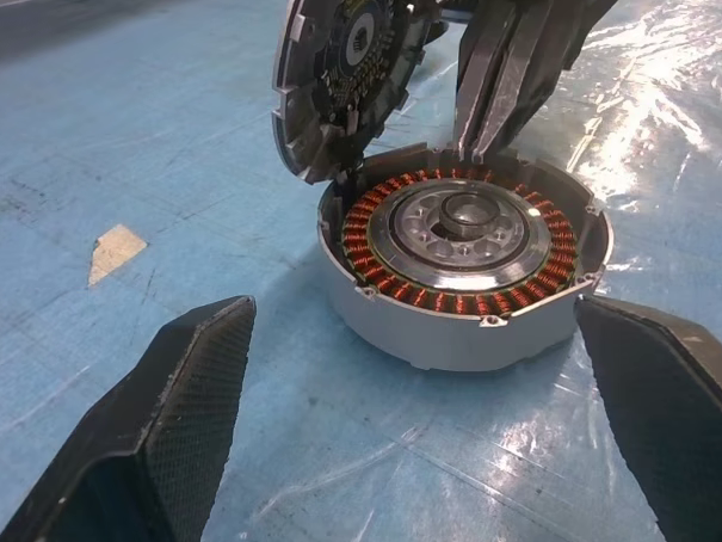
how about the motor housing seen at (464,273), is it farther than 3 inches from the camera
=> Yes
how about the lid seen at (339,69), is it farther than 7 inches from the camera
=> No
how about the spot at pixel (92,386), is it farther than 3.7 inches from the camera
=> Yes
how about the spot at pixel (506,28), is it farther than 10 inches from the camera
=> No
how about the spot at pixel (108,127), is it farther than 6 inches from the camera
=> Yes
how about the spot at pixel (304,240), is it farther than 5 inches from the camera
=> Yes
